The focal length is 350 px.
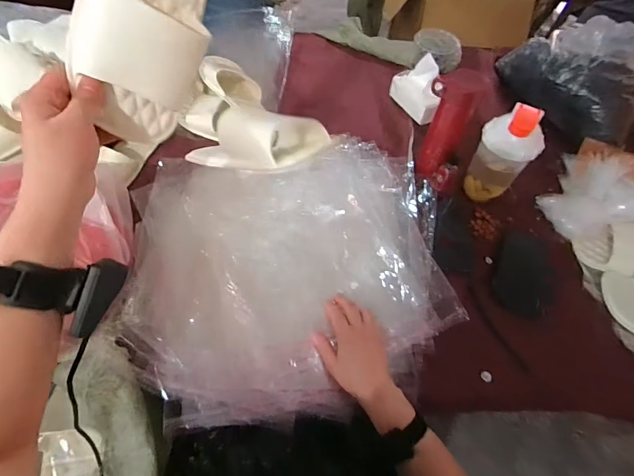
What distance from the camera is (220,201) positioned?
24.82 inches

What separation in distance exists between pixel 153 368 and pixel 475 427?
47.17 inches

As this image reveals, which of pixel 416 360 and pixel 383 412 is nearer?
pixel 383 412

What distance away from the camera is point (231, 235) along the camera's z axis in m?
0.594

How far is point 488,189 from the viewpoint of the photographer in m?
0.736

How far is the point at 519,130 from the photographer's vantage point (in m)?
0.577

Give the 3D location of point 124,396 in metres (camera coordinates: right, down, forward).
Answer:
(-0.267, 0.220, 0.485)

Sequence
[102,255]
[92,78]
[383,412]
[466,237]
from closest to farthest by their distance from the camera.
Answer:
[92,78] → [383,412] → [102,255] → [466,237]

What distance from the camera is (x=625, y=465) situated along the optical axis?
1300 mm

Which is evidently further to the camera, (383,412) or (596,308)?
(596,308)

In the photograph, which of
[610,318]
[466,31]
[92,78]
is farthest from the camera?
[466,31]

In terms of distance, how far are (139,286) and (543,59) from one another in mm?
1018

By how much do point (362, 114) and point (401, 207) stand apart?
12.50 inches

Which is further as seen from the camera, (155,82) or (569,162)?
(569,162)

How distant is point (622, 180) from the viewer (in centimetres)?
70.0

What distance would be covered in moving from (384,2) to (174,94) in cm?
209.8

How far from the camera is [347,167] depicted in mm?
684

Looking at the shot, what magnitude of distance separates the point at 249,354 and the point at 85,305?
0.246 meters

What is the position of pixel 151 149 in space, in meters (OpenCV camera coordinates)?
(-0.368, -0.197, 0.778)

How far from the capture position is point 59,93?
0.991ft

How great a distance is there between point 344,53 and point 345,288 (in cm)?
78.9

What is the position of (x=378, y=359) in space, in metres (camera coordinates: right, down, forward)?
(0.085, 0.167, 0.481)

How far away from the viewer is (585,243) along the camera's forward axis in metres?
0.697
